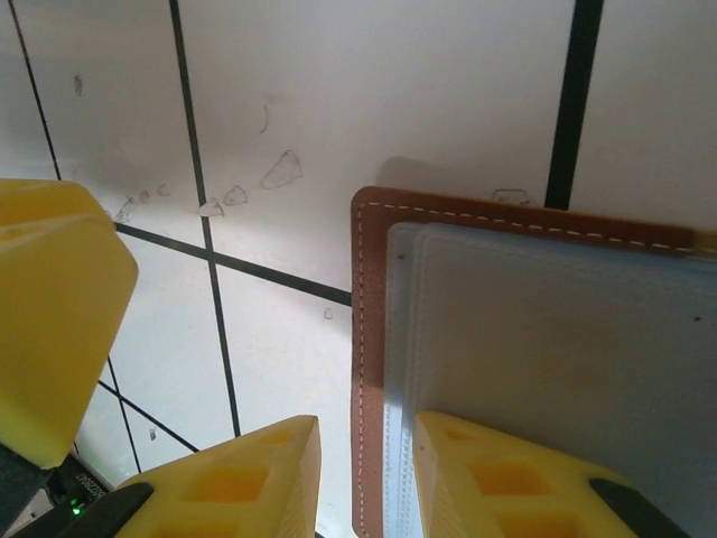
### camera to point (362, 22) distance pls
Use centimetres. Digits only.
8.5

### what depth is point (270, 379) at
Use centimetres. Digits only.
14.3

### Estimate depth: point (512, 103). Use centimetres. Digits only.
7.4

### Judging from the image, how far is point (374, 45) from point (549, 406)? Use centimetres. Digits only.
7.4

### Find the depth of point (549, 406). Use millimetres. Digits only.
76

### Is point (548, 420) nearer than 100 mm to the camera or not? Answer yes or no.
Yes

